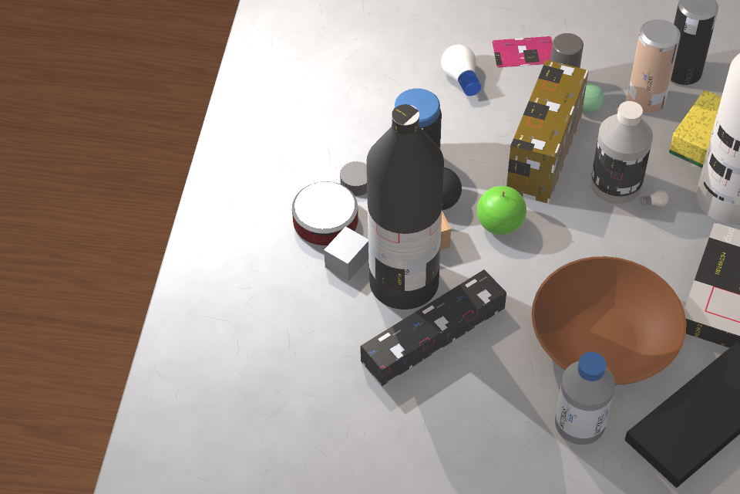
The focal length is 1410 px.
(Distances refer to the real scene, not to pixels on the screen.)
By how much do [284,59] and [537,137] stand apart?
424 mm

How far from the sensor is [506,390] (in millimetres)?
1681

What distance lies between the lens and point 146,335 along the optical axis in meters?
1.736

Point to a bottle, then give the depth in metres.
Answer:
[405, 212], 1.598 metres

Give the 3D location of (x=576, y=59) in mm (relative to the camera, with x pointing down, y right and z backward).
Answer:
(-254, 281, -1908)

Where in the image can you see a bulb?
[655,199]

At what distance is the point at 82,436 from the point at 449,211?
1.164 m

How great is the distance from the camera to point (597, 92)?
1.919 metres

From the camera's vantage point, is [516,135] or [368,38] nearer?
[516,135]

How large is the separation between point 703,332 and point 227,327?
58.3 centimetres

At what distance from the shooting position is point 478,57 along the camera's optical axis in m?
2.013

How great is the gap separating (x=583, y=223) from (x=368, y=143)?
314mm

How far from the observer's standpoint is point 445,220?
5.866ft

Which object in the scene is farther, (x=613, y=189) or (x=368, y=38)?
(x=368, y=38)

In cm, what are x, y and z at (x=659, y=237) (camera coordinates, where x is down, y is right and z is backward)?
(-1.2, 37.4, -181.5)

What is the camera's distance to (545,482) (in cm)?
160.7

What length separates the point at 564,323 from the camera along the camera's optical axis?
1.730 metres

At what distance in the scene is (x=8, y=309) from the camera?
9.493 ft
